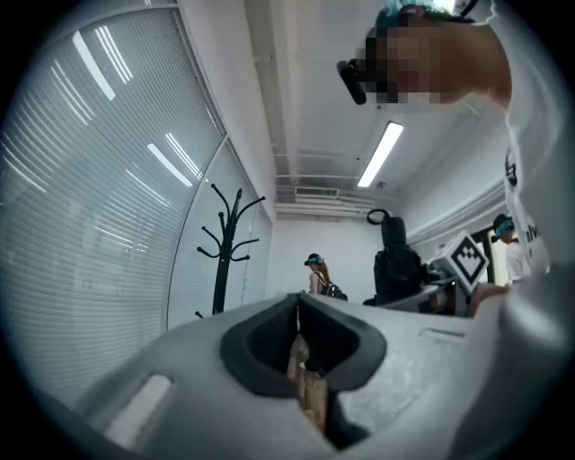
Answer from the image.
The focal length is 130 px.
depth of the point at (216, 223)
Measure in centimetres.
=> Maybe 115.1 centimetres.
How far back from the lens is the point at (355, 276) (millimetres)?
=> About 2906 millimetres from the camera.
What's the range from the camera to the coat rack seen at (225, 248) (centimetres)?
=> Approximately 69.1 centimetres.
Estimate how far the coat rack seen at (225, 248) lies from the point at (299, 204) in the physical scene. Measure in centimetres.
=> Somewhere around 264.6 centimetres.
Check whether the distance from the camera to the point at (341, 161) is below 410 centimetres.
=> yep
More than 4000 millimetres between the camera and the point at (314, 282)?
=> nope
